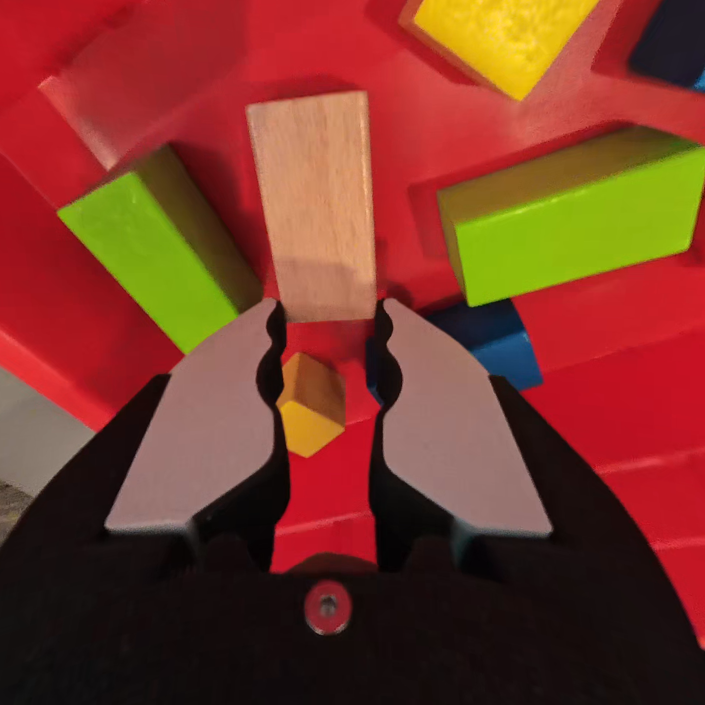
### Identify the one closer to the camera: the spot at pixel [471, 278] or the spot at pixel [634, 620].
spot at pixel [634, 620]

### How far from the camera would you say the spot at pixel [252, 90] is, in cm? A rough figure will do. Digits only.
11

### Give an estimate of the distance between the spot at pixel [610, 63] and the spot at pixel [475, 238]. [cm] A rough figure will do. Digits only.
6

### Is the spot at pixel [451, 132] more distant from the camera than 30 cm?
nope

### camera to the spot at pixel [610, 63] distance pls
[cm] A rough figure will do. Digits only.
11

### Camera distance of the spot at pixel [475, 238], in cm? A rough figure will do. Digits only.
11

